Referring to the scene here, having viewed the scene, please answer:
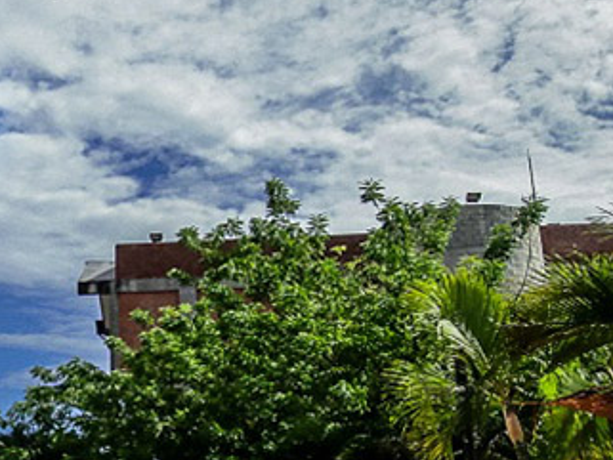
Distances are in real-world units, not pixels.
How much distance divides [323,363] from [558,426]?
616 centimetres

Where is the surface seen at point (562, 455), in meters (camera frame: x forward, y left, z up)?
(10.32, -2.48, -2.44)

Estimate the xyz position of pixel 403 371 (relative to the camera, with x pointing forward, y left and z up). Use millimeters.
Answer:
(10810, -982, -1679)

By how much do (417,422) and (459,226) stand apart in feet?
93.7

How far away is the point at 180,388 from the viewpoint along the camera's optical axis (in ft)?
53.1

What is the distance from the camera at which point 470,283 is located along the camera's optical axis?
1012 centimetres

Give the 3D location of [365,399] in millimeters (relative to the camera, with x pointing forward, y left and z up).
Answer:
(14458, -781, -2720)

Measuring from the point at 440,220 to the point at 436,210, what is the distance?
51cm

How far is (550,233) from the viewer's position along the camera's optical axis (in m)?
38.8

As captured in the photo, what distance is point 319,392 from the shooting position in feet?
51.2

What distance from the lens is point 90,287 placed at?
122 feet

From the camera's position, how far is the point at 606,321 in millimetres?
9219

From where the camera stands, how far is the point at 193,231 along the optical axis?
23.2m

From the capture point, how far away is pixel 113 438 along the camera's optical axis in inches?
623

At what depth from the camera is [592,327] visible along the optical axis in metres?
9.28
